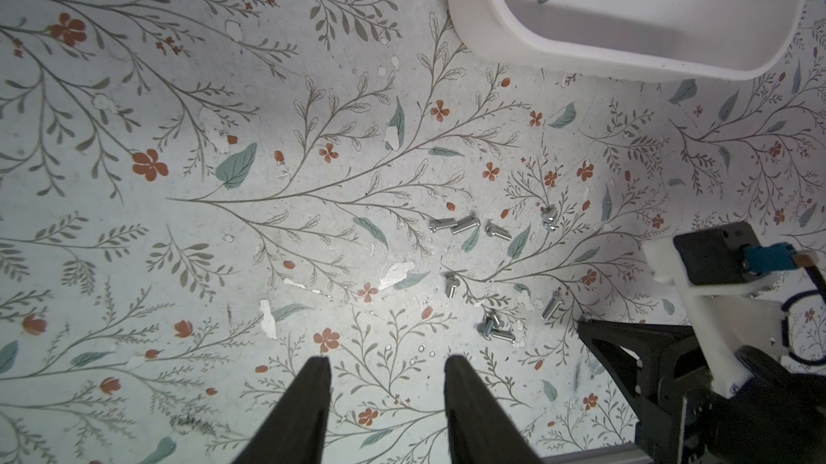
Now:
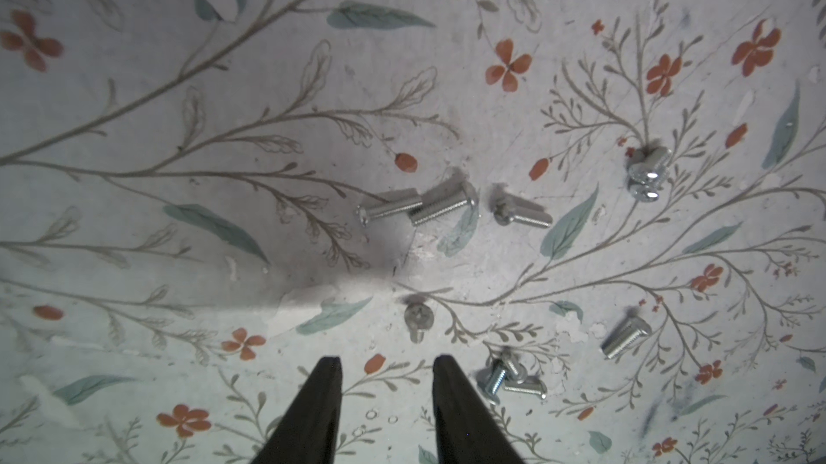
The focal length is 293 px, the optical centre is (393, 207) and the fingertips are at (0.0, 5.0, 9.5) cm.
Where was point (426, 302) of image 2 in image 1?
[454, 276]
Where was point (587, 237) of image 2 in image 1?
[528, 248]
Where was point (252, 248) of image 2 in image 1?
[383, 240]
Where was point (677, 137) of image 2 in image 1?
[561, 204]
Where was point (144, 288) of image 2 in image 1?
[333, 256]
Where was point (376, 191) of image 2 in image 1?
[438, 218]
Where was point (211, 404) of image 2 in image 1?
[342, 330]
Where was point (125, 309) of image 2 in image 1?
[321, 266]
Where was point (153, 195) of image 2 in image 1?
[350, 212]
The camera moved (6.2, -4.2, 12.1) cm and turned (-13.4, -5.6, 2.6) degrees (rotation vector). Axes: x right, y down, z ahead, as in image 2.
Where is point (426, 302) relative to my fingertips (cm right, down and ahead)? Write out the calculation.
In image 1: (454, 276)
Lens distortion: small
Corrected for the turn = (454, 276) rotated by (13.4, 5.6, -2.6) degrees = (484, 204)
Parallax in y = 204 − 302 = -98 px
Pixels from centre = 204 − 207 = -3 px
Depth = (focal length × move down − pixels from centre × move ahead) / parallax = (293 × (-4.2) − (-3) × 12.1) / (-98) = (-1230.6 − (-36.3)) / (-98) = -1194.3 / (-98) = 12.2 cm
Right of the camera ≈ 1.4 cm
Down from the camera ≈ 3.7 cm
Offset = (right, down, depth) − fingertips = (1.4, 3.7, 12.2) − (0.0, 5.0, 9.5) = (1.4, -1.3, 2.7) cm
Would the fingertips close on that exact spot? no
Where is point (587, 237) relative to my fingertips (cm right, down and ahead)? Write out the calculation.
In image 1: (528, 248)
Lens distortion: small
Corrected for the turn = (528, 248) rotated by (13.4, 5.6, -2.6) degrees = (564, 172)
Parallax in y = 172 − 237 = -65 px
Pixels from centre = 172 − 207 = -35 px
Depth = (focal length × move down − pixels from centre × move ahead) / parallax = (293 × (-4.2) − (-35) × 12.1) / (-65) = (-1230.6 − (-423.5)) / (-65) = -807.1 / (-65) = 12.4 cm
Right of the camera = (x − centre x) × depth / focal length = (587 − 393) × 12.4 / 293 = 8.2 cm
Down from the camera = (y − centre y) × depth / focal length = (237 − 207) × 12.4 / 293 = 1.3 cm
Offset = (right, down, depth) − fingertips = (8.2, 1.3, 12.4) − (0.0, 5.0, 9.5) = (8.2, -3.7, 2.9) cm
Would the fingertips close on that exact spot? no
